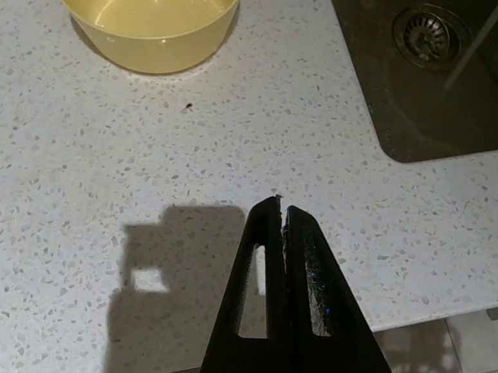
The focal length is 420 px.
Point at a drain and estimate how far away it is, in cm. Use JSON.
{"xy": [430, 31], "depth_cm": 31.4}
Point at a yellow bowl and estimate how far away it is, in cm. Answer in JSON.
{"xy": [161, 41], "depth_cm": 25.2}
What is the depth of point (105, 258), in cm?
24.8
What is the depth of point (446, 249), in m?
0.257
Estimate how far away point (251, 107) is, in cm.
28.4
